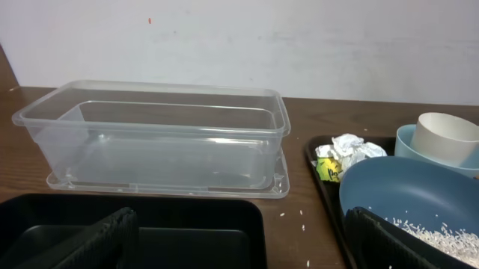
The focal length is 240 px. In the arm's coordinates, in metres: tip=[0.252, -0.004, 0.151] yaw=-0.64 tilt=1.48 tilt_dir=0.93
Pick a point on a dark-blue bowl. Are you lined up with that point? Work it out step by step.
Dark-blue bowl: at (393, 185)
Spot straight below the gripper: below the image
Gap right in the image ≈ 0.213 m
Gap up in the image ≈ 0.178 m
Image right, in the arm's axes = (cos(yaw), sin(yaw)) = (cos(-0.64), sin(-0.64)) = (0.802, -0.597)
Image up, in the arm's axes = (-sin(yaw), cos(yaw)) = (0.597, 0.802)
Move = gap right * image right + gap up * image up = 0.213 * (0.802, -0.597) + 0.178 * (0.597, 0.802) = (0.277, 0.016) m
New position = tip + move = (0.252, -0.004) + (0.277, 0.016) = (0.529, 0.012) m
Distance to move = sqrt(0.277^2 + 0.016^2) = 0.277 m
Lined up (within 0.02 m)? 0.277 >= 0.02, so no
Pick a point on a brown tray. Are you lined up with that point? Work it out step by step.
Brown tray: at (328, 187)
Spot straight below the gripper: below the image
Gap right in the image ≈ 0.129 m
Gap up in the image ≈ 0.185 m
Image right, in the arm's axes = (cos(yaw), sin(yaw)) = (cos(-0.64), sin(-0.64)) = (0.802, -0.597)
Image up, in the arm's axes = (-sin(yaw), cos(yaw)) = (0.597, 0.802)
Move = gap right * image right + gap up * image up = 0.129 * (0.802, -0.597) + 0.185 * (0.597, 0.802) = (0.214, 0.071) m
New position = tip + move = (0.252, -0.004) + (0.214, 0.071) = (0.466, 0.067) m
Distance to move = sqrt(0.214^2 + 0.071^2) = 0.225 m
Lined up (within 0.02 m)? 0.225 >= 0.02, so no
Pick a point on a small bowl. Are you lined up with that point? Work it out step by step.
Small bowl: at (468, 169)
Spot straight below the gripper: below the image
Gap right in the image ≈ 0.304 m
Gap up in the image ≈ 0.184 m
Image right, in the arm's axes = (cos(yaw), sin(yaw)) = (cos(-0.64), sin(-0.64)) = (0.802, -0.597)
Image up, in the arm's axes = (-sin(yaw), cos(yaw)) = (0.597, 0.802)
Move = gap right * image right + gap up * image up = 0.304 * (0.802, -0.597) + 0.184 * (0.597, 0.802) = (0.354, -0.034) m
New position = tip + move = (0.252, -0.004) + (0.354, -0.034) = (0.606, -0.038) m
Distance to move = sqrt(0.354^2 + (-0.034)^2) = 0.356 m
Lined up (within 0.02 m)? 0.356 >= 0.02, so no
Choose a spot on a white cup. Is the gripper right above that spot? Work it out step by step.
White cup: at (444, 140)
Spot straight below the gripper: below the image
Gap right in the image ≈ 0.267 m
Gap up in the image ≈ 0.199 m
Image right, in the arm's axes = (cos(yaw), sin(yaw)) = (cos(-0.64), sin(-0.64)) = (0.802, -0.597)
Image up, in the arm's axes = (-sin(yaw), cos(yaw)) = (0.597, 0.802)
Move = gap right * image right + gap up * image up = 0.267 * (0.802, -0.597) + 0.199 * (0.597, 0.802) = (0.333, 0.000) m
New position = tip + move = (0.252, -0.004) + (0.333, 0.000) = (0.585, -0.004) m
Distance to move = sqrt(0.333^2 + 0.000^2) = 0.333 m
Lined up (within 0.02 m)? 0.333 >= 0.02, so no
